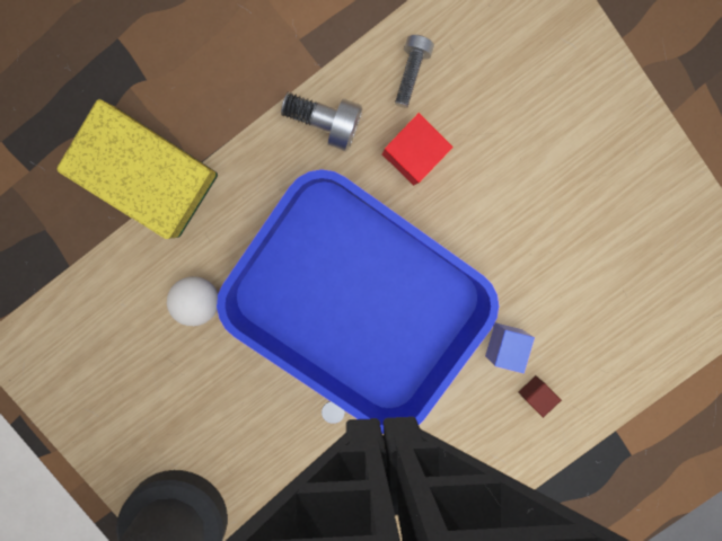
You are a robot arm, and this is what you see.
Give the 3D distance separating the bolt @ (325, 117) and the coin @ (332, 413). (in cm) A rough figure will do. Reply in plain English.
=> Between the bolt @ (325, 117) and the coin @ (332, 413), the distance is 25 centimeters.
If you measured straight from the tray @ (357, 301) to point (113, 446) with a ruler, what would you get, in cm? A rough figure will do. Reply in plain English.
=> Taking depth into account, the tray @ (357, 301) and point (113, 446) are 25 centimeters apart.
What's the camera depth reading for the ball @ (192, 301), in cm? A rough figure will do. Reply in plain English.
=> The distance between the lens and the ball @ (192, 301) is 38 centimeters.
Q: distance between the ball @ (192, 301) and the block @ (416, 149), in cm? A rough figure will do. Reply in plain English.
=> From the ball @ (192, 301) to the block @ (416, 149) it is 21 centimeters.
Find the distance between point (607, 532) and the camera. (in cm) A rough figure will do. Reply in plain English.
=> Point (607, 532) sits 8 centimeters from the camera.
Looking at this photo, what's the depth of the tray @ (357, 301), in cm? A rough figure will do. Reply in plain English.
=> The camera depth at the tray @ (357, 301) is 42 centimeters.
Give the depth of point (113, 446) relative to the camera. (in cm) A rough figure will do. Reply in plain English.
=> Along the camera's viewing axis, point (113, 446) is 43 centimeters out.
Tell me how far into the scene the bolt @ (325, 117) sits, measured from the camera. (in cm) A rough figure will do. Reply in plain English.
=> The bolt @ (325, 117) sits 38 centimeters from the camera.
